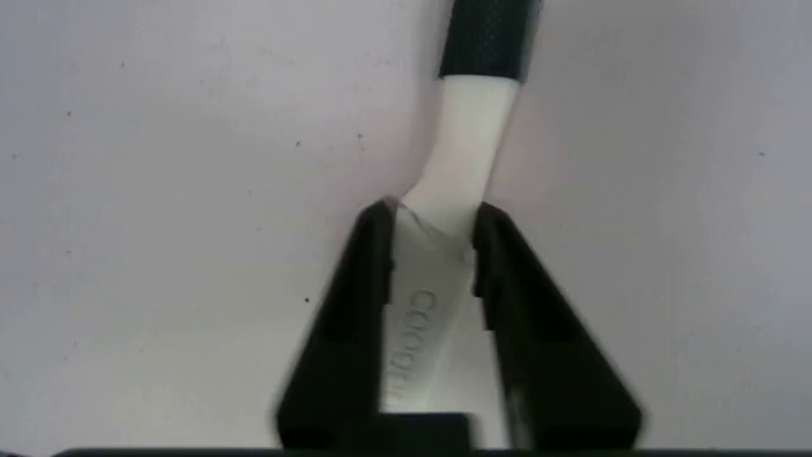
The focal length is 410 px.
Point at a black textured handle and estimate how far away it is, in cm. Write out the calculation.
Position in the image: (490, 38)
Opposite edges: (446, 36), (531, 41)
Apparent span = sqrt((531 - 446)^2 + (41 - 36)^2) = 85 px
Physical span ≈ 2.6 cm
Distance from the camera = focal length * physical span / apparent span = 410 * 2.6 / 85 = 12.5 cm
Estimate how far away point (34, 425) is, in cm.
15.4
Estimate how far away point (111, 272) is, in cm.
13.9
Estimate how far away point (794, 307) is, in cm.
14.5
